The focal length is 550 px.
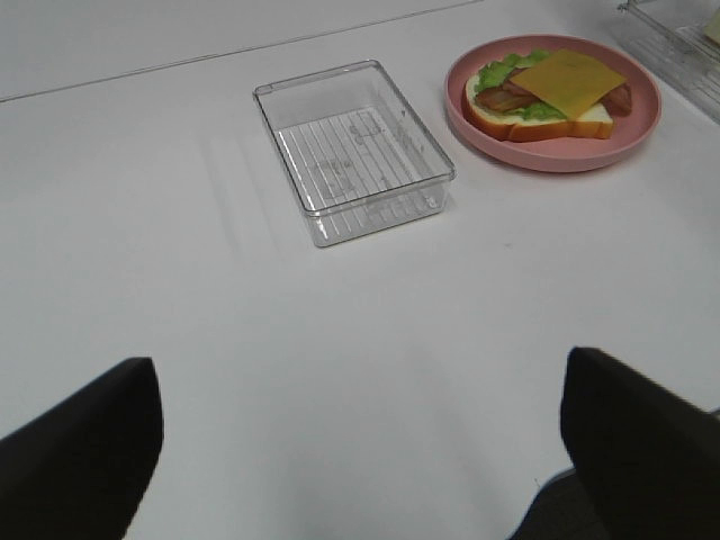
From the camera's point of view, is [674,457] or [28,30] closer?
[674,457]

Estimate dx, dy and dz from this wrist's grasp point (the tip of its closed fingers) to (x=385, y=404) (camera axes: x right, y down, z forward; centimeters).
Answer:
(1.9, 7.6, 25.7)

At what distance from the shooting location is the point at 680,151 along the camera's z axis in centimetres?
53.7

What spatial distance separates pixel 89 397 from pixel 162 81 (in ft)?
2.035

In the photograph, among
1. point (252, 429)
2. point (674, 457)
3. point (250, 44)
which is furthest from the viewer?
point (250, 44)

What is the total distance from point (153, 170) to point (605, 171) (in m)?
0.433

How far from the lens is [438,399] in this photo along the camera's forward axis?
379 millimetres

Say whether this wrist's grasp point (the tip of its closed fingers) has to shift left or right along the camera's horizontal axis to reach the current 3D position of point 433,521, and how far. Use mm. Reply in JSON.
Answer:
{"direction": "right", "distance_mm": 45}

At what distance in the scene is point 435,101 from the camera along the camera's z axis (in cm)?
60.6

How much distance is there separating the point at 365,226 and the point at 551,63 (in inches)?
10.98

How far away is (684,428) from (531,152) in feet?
1.477

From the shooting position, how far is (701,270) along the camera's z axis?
444mm

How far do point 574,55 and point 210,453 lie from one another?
1.687ft

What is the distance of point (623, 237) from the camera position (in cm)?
46.8

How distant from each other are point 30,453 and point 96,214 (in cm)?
47.4

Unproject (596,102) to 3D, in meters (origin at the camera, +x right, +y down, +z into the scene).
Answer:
(0.235, -0.141, 0.552)

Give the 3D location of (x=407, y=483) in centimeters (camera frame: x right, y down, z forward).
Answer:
(3.1, 14.6, 34.4)

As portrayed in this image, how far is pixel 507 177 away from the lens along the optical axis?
524 millimetres

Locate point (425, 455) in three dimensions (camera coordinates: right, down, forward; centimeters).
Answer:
(4.3, 13.3, 35.5)

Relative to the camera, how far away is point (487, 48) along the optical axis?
2.038 feet

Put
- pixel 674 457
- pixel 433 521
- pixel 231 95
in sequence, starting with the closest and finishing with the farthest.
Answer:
pixel 674 457 → pixel 433 521 → pixel 231 95

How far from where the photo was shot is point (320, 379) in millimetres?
392

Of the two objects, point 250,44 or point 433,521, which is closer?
point 433,521

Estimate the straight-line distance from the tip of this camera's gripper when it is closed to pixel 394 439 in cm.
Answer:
26.0

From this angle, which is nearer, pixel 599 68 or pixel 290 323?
pixel 290 323

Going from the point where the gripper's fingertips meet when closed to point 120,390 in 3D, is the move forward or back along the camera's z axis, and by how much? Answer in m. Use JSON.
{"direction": "back", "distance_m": 0.019}

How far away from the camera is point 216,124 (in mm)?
592
